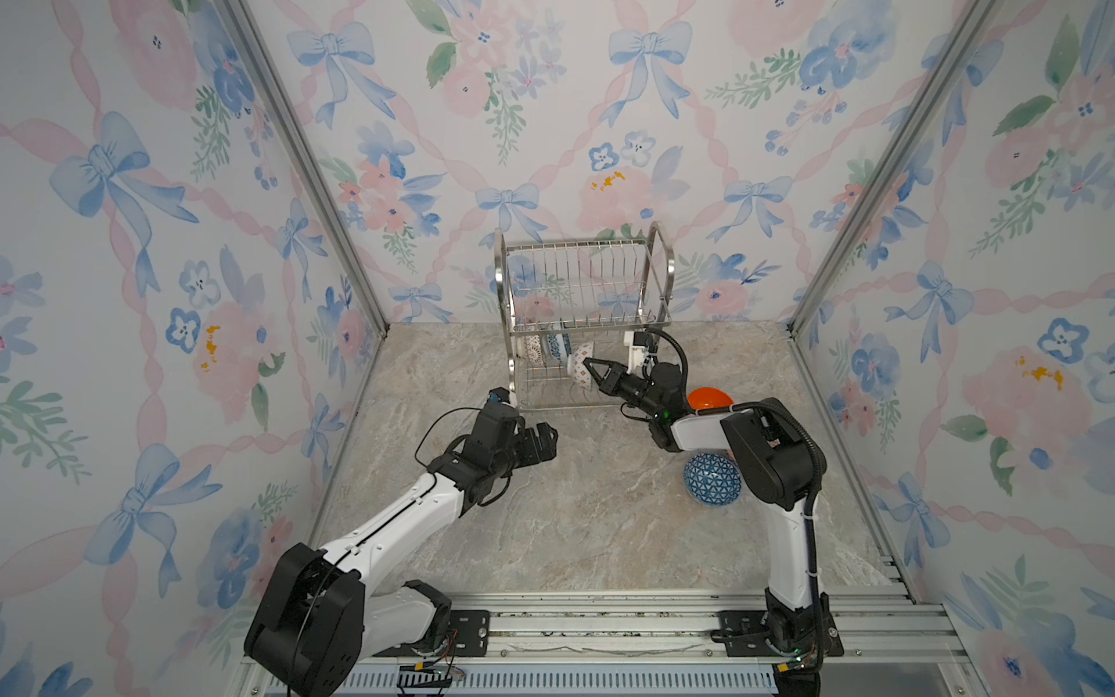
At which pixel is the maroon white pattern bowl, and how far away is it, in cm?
(532, 344), 100.3 cm
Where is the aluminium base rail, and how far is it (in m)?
(535, 645), 0.753 m
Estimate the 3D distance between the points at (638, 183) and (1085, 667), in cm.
101.9
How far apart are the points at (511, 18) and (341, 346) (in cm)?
78.4
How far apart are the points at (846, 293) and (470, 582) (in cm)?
106.8
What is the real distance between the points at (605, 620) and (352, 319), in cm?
92.0
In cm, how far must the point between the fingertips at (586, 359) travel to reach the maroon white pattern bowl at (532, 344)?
13.9
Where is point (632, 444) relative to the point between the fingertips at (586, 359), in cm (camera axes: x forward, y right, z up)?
5.0, 10.8, -19.2
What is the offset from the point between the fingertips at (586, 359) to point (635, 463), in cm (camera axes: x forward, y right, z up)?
1.9, 10.9, -23.1
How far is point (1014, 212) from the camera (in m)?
0.657
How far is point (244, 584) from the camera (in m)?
0.736
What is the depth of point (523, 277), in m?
1.137
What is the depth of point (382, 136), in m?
0.866
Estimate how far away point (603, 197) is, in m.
0.974
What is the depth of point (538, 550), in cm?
84.9
